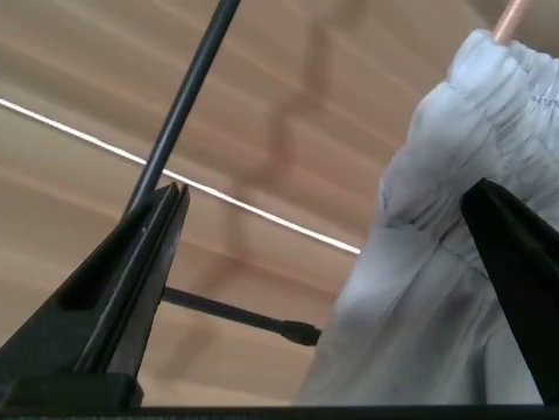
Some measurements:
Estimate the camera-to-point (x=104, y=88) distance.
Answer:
665mm
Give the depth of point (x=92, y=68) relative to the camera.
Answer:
651mm
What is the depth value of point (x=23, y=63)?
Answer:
615mm
